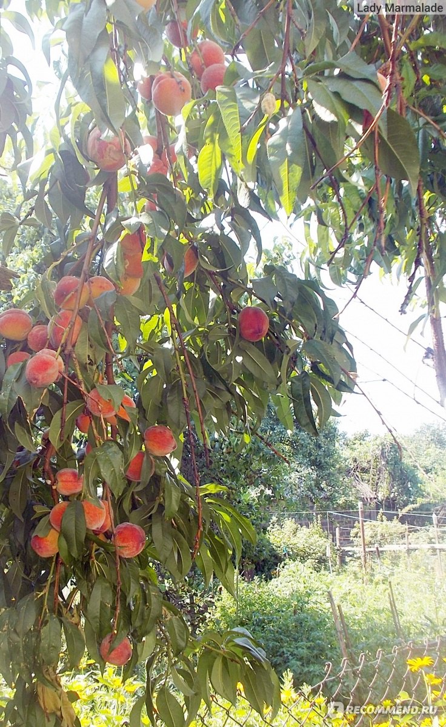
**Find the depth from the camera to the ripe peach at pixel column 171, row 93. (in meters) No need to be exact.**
about 1.2 m

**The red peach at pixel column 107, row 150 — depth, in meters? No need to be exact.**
about 1.2 m

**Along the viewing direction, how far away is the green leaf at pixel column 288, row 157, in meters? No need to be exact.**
about 0.8 m

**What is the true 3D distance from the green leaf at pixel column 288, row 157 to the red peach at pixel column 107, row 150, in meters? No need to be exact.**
about 0.4 m

